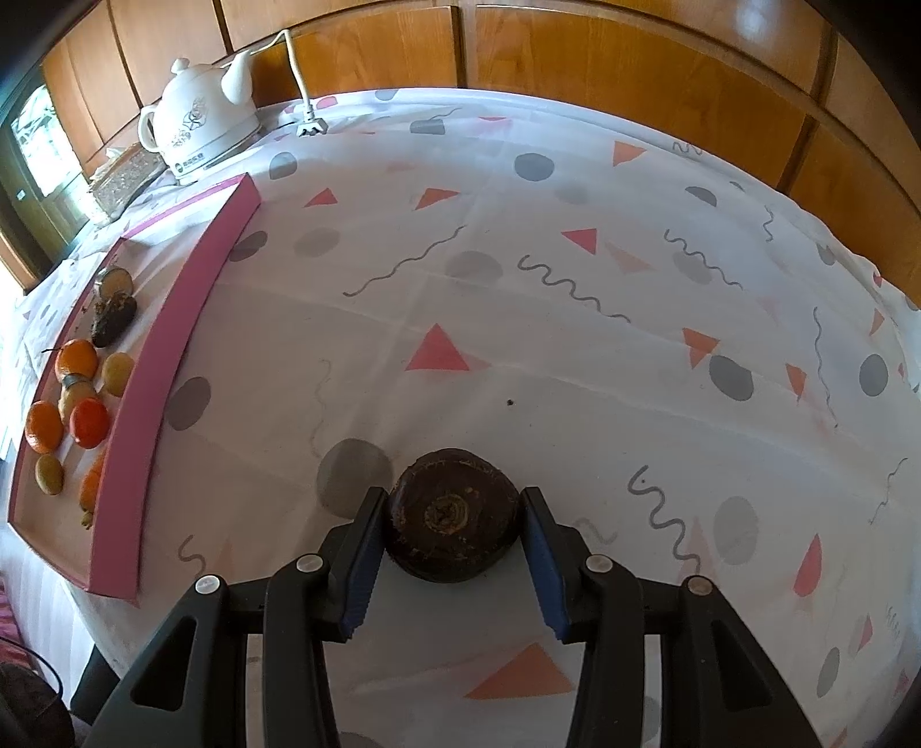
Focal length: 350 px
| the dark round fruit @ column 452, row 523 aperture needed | 4.0 centimetres. |
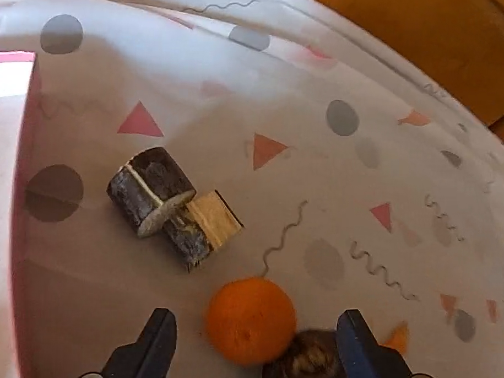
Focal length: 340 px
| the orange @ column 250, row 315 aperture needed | 3.9 centimetres. |
